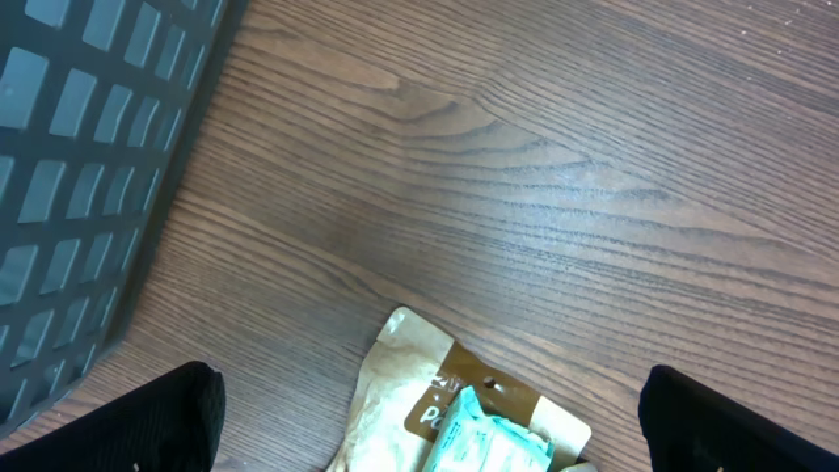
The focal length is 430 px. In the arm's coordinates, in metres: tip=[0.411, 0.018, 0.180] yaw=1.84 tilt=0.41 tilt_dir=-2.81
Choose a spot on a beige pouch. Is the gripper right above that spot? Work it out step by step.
Beige pouch: pixel (417, 366)
Where the gripper would land: (427, 275)
Error right in the image ≈ -0.005 m
Error up in the image ≈ -0.056 m
Image right, in the arm's axes = (cos(yaw), sin(yaw)) = (cos(1.84), sin(1.84)) = (-0.266, 0.964)
Image up, in the arm's axes = (-sin(yaw), cos(yaw)) = (-0.964, -0.266)
Move = error right × image right + error up × image up = -0.005 × (-0.266, 0.964) + (-0.056) × (-0.964, -0.266) = (0.055, 0.010) m
New position = tip + move = (0.411, 0.018) + (0.055, 0.010) = (0.466, 0.028) m
Length of the move = √(0.055² + 0.010²) = 0.056 m
Lined up (within 0.02 m)? 0.056 ≥ 0.02, so no
